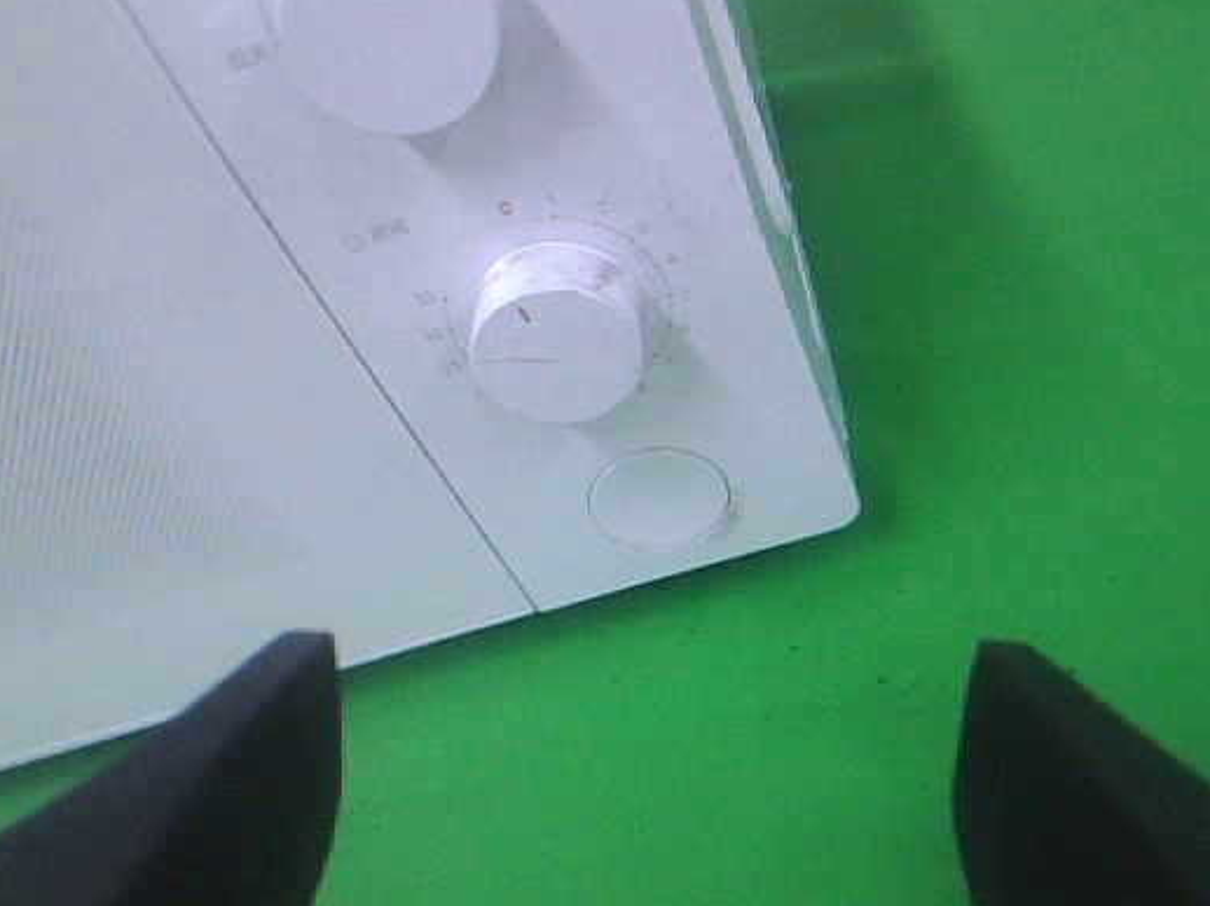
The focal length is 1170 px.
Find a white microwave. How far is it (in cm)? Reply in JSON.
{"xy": [359, 296], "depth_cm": 24.9}
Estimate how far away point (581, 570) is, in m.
0.308
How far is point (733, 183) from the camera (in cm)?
23.5
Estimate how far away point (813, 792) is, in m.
0.273
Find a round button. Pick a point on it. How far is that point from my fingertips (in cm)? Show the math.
Where the fingertips would meet: pixel (656, 720), depth ~ 12.0 cm
Round button: pixel (661, 499), depth ~ 28.9 cm
Ahead = object depth - fingertip depth = 28.9 - 12.0 = 16.9 cm
Right of the fingertips ~ 0.2 cm
Down from the fingertips ~ -1.0 cm
Distance = sqrt(ahead**2 + right**2 + down**2) = sqrt(16.9**2 + 0.2**2 + (-1.0)**2) = 16.9 cm
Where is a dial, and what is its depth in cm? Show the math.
Pixel: (555, 328)
Opposite edges: (555, 242), (555, 422)
Apparent span = 422 - 242 = 180 px
Real span ~ 3.9 cm
Distance = focal length * real span / apparent span = 1170 * 3.9 / 180 = 25.4 cm
